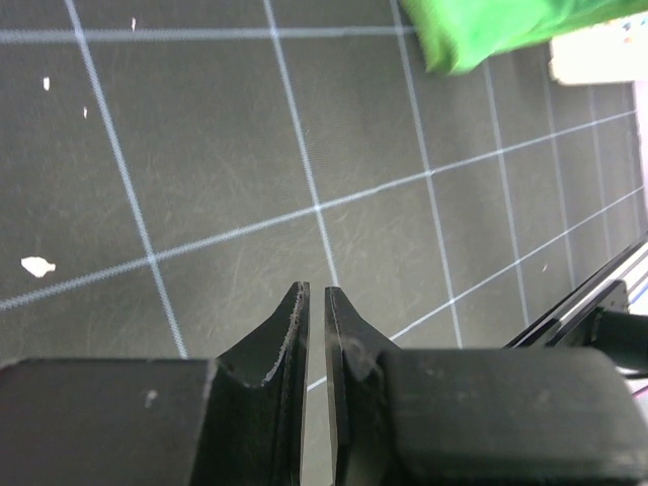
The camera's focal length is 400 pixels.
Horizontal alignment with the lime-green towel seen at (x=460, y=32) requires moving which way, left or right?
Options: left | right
right
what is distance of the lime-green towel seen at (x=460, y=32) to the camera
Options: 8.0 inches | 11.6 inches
11.6 inches
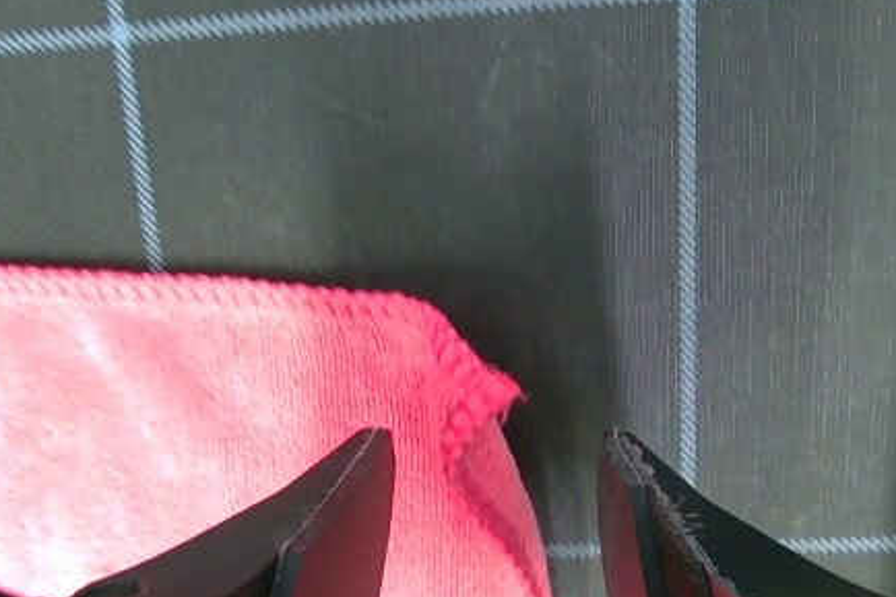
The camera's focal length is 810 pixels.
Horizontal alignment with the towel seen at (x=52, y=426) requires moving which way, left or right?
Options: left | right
left
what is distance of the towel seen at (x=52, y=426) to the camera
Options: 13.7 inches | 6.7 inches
6.7 inches
